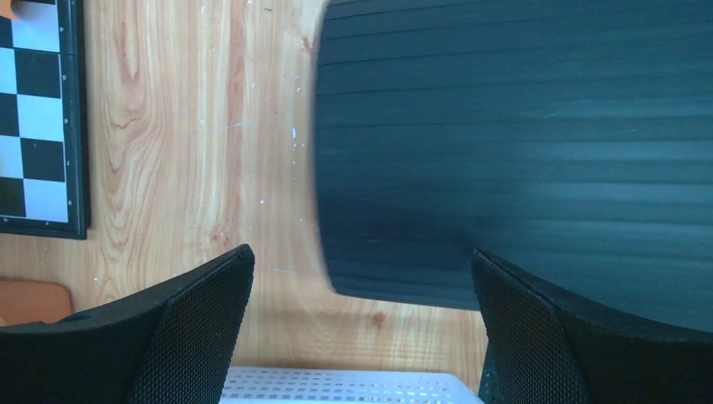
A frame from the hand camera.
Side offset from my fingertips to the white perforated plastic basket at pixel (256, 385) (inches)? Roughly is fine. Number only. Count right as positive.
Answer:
-4
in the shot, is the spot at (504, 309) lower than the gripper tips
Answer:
yes
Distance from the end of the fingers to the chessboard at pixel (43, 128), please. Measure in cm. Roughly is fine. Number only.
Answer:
32
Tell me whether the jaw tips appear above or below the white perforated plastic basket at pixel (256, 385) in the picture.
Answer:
above
